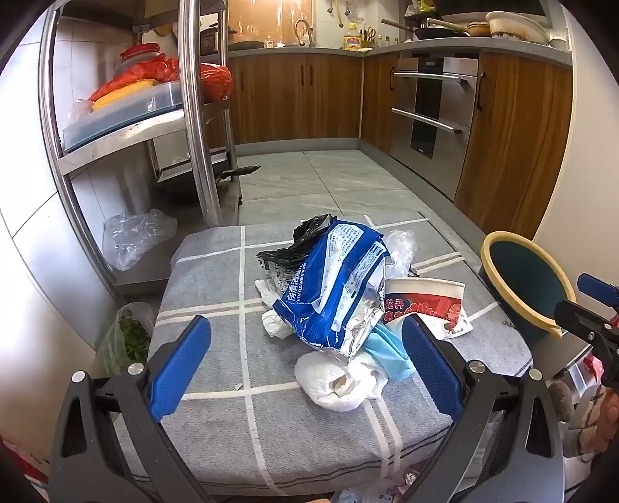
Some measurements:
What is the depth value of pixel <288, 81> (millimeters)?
1277 mm
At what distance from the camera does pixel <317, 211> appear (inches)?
37.3 in
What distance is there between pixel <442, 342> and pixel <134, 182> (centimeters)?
94.6 cm
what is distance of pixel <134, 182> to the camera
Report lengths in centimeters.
67.1 cm
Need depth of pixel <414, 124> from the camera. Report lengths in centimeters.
95.1 cm
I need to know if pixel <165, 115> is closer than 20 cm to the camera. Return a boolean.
false
